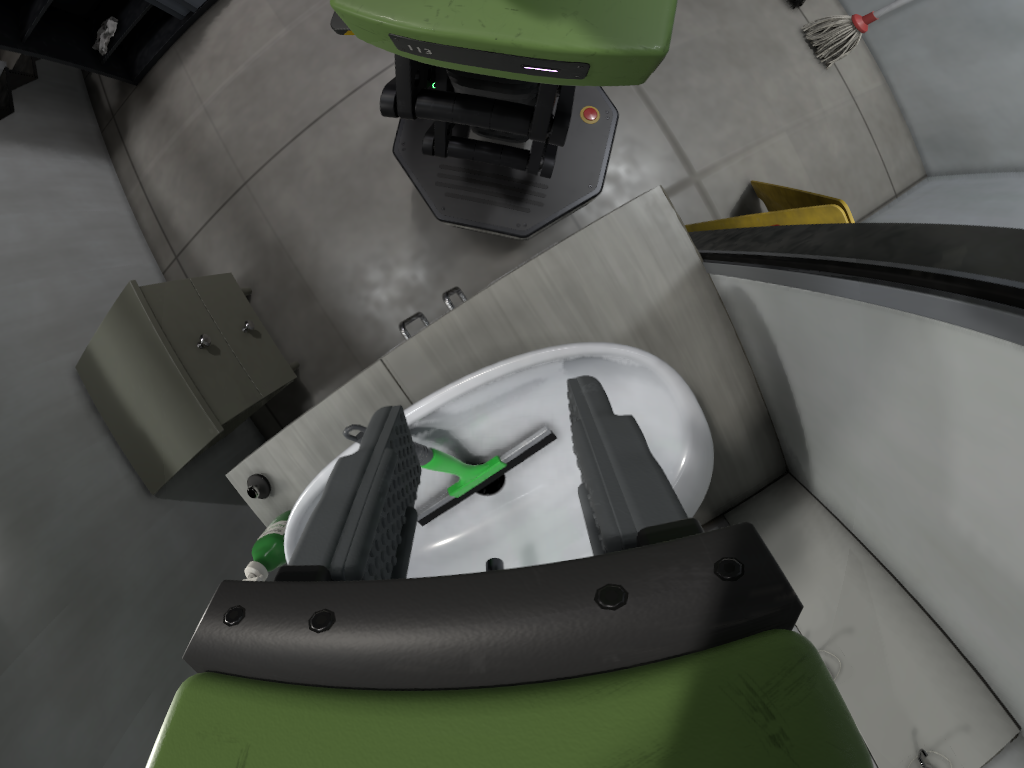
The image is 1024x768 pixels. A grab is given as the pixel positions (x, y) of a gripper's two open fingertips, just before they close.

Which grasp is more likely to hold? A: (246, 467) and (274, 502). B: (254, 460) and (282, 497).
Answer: A

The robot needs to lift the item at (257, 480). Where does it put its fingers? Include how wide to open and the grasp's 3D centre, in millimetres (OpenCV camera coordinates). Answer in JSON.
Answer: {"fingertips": [[246, 470], [273, 499]], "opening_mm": 61, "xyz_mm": [-381, 153, 592]}

